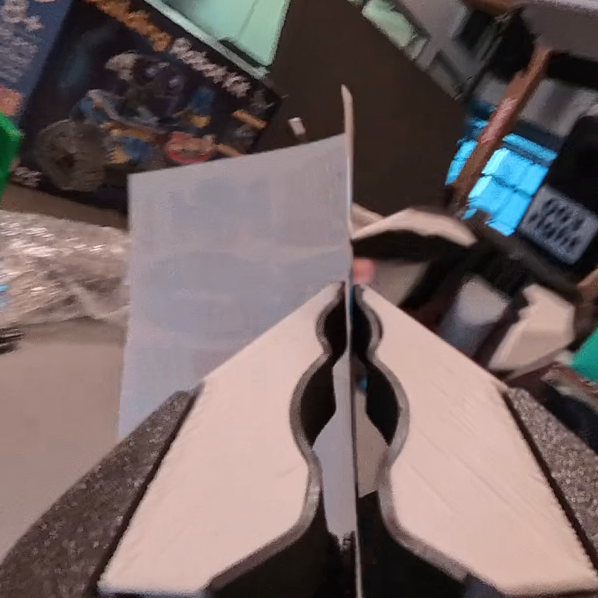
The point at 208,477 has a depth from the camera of 8 cm.
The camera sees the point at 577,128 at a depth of 26 cm.
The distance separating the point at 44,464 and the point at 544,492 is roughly 24 cm.
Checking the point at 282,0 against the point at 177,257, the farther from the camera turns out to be the point at 282,0.
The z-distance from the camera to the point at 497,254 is 27 cm.
